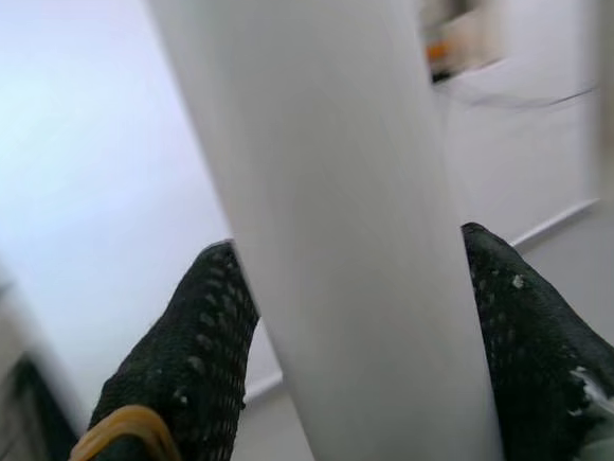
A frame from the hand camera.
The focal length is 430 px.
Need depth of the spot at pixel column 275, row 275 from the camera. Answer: approx. 6 cm
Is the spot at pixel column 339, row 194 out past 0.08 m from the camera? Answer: no
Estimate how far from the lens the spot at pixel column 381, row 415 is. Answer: approx. 6 cm
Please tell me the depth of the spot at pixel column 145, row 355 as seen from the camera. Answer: approx. 6 cm
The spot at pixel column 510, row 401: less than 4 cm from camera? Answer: no
